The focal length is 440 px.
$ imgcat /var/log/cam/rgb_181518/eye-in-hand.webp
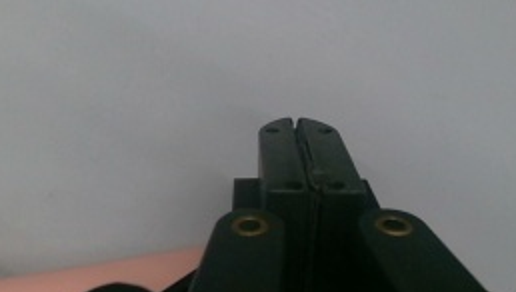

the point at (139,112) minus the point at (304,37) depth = -22 millimeters
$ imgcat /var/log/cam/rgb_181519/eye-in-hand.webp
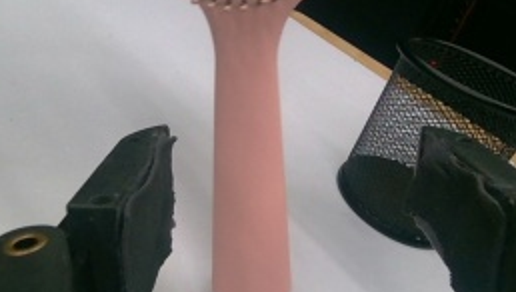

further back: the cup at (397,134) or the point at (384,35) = the point at (384,35)
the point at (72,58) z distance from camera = 307 millimeters
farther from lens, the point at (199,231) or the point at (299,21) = the point at (299,21)
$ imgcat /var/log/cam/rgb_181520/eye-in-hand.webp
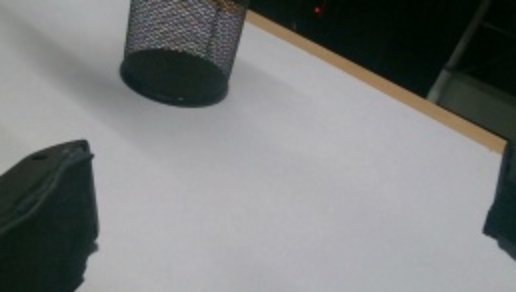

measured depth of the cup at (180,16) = 271 millimeters
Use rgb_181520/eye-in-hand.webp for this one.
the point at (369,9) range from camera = 1706 millimeters
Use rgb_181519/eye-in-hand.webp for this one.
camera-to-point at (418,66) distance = 218 millimeters
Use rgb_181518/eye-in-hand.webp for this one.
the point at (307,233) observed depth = 78 millimeters
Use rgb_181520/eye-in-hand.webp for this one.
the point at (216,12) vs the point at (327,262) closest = the point at (327,262)
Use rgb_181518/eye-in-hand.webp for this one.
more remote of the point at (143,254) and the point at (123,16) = the point at (123,16)
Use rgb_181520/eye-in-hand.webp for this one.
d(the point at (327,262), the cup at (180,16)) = 171 millimeters
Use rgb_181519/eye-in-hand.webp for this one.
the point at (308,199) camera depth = 265 millimeters
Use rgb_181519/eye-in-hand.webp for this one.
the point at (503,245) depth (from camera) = 72 millimeters
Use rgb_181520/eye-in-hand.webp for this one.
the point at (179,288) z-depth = 186 millimeters
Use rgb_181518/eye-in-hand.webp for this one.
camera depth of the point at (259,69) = 140 millimeters
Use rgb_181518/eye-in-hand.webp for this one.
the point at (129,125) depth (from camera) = 124 millimeters
